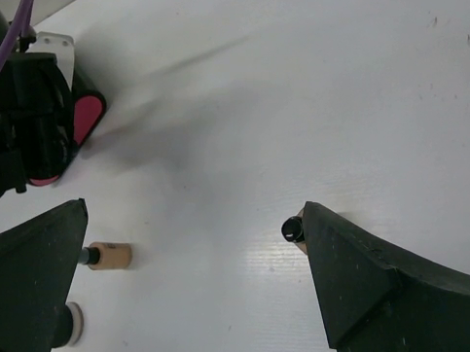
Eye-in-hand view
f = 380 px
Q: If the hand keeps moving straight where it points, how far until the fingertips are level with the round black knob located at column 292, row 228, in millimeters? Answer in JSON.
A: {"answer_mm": 81}
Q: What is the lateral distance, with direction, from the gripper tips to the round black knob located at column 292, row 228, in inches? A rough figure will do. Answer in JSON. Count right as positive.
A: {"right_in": 3}
